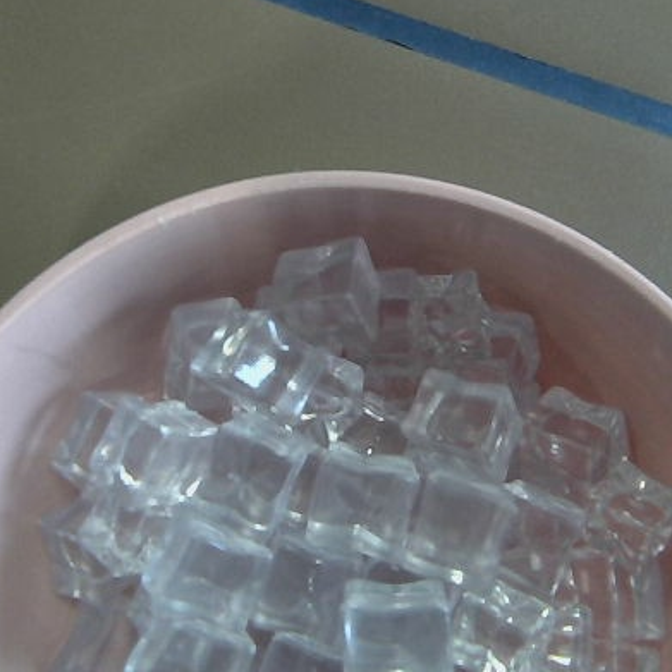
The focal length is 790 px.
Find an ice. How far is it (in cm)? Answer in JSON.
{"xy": [396, 624], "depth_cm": 19.2}
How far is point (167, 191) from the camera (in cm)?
26.0
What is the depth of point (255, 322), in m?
0.199
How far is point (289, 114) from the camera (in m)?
0.261
